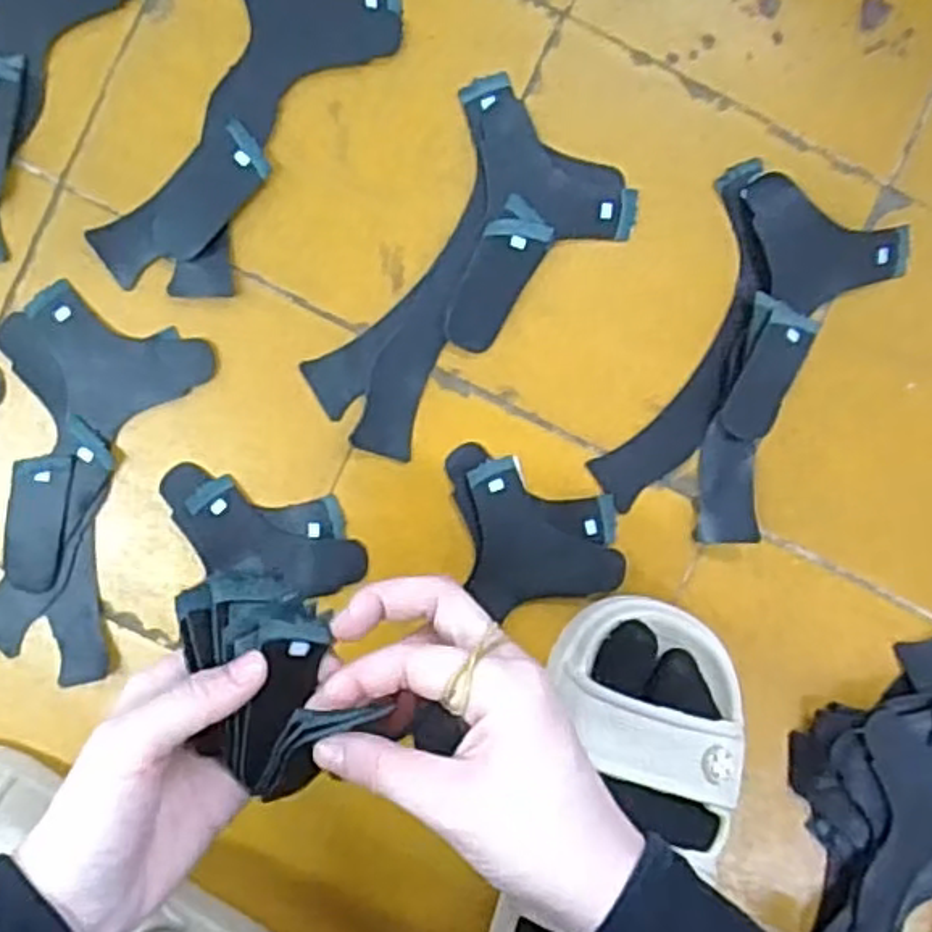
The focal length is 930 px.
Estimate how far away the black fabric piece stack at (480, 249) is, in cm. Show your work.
Endpoints: (618, 170), (350, 440)
True span ≈ 20.7 cm
Span in pixels = √((618 − 350)² + (440 − 170)²) = 380 px
Depth = focal length × true span / span in pixels = 930 × 20.7 / 380 = 50.7 cm
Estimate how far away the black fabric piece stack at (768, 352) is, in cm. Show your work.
Endpoints: (778, 171), (624, 512)
True span ≈ 20.6 cm
Span in pixels = √((778 − 624)² + (512 − 171)²) = 374 px
Depth = focal length × true span / span in pixels = 930 × 20.6 / 374 = 51.2 cm
